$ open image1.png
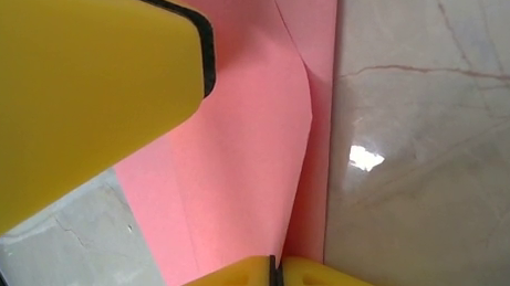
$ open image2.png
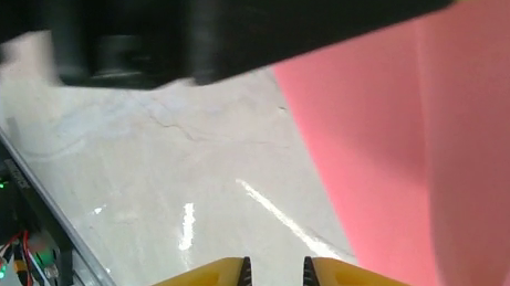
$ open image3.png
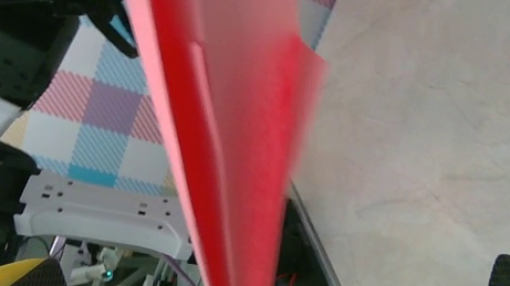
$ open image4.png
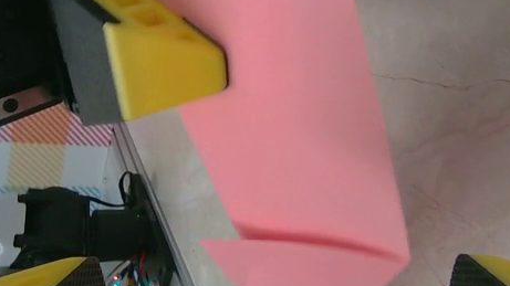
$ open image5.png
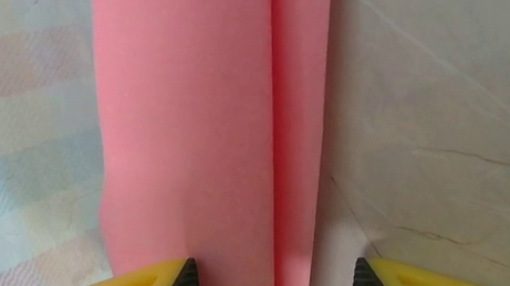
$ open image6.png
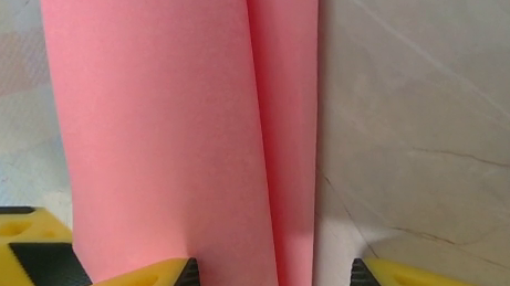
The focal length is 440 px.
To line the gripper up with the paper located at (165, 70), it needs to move 21mm left.
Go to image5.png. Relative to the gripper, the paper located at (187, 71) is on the left.
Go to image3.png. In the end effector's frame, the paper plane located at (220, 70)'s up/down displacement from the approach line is 36mm up.
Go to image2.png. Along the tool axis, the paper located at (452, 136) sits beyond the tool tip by 25mm.
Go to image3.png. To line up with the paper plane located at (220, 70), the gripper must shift left.
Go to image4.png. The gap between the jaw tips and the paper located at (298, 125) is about 52mm.
